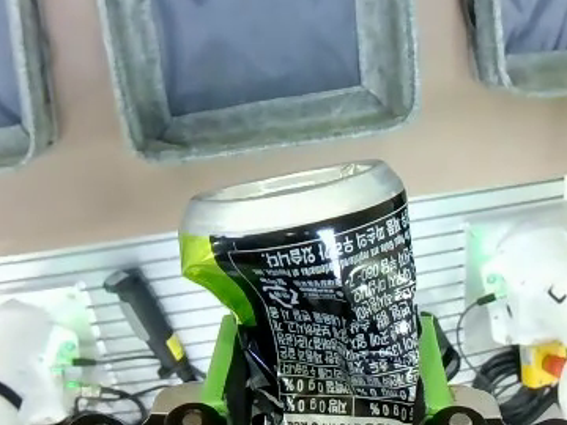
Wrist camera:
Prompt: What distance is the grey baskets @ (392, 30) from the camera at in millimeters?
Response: 544 mm

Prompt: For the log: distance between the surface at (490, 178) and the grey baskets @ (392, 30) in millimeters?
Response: 228 mm

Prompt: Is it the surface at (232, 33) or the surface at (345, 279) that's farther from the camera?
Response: the surface at (232, 33)

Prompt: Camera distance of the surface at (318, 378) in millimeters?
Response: 115 mm

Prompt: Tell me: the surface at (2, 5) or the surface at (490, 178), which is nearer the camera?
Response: the surface at (2, 5)

